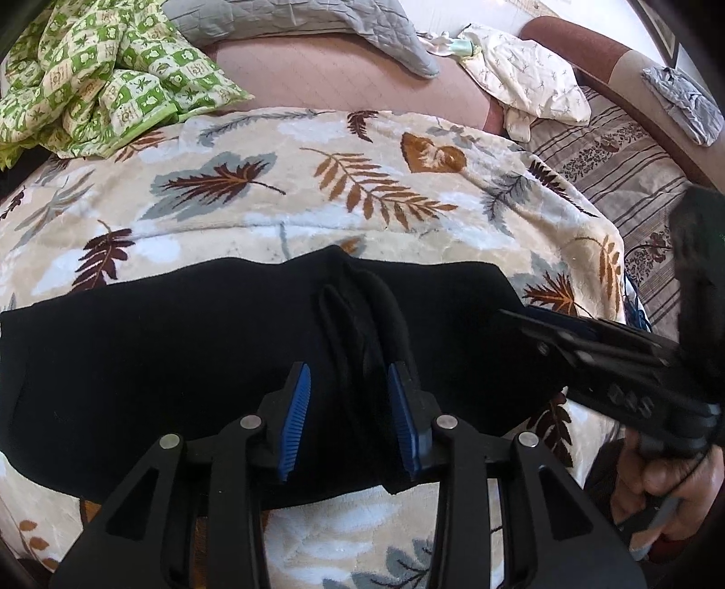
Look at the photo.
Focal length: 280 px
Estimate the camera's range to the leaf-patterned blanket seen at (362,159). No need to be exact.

around 33 centimetres

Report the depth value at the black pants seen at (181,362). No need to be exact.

around 12 centimetres

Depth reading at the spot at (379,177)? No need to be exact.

around 31 centimetres

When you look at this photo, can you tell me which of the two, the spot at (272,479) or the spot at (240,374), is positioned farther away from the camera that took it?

the spot at (240,374)

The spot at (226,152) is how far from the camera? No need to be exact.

around 29 centimetres

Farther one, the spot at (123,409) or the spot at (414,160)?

the spot at (414,160)

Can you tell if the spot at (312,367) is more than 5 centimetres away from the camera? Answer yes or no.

yes

